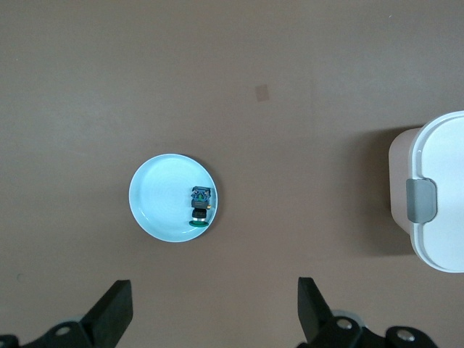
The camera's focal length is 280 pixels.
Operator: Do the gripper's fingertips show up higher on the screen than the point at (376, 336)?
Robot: yes
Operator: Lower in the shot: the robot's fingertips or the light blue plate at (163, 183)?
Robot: the robot's fingertips
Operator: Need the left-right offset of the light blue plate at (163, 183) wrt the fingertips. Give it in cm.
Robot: left by 13.8 cm
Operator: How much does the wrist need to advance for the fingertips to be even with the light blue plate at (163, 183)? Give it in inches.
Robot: 16.7 in
